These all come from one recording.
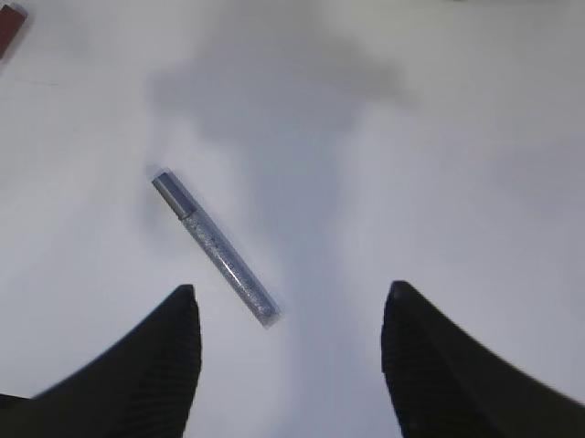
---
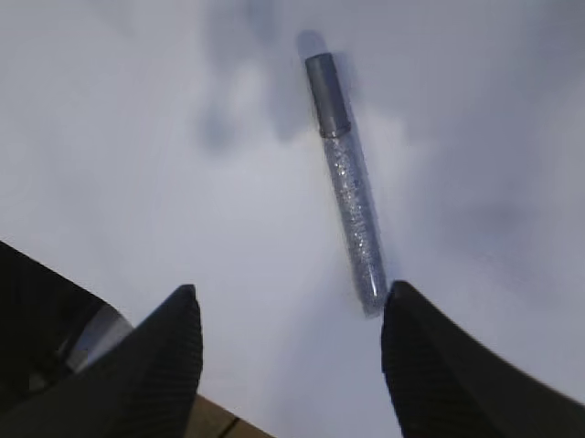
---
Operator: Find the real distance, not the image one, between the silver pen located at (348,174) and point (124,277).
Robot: 13.0 centimetres
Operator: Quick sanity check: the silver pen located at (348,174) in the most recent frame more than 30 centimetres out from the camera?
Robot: no
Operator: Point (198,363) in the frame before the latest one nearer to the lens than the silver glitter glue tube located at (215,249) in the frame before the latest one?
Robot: yes
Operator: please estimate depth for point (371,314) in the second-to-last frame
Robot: 33.6 centimetres
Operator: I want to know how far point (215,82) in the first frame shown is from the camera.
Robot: 30.4 centimetres
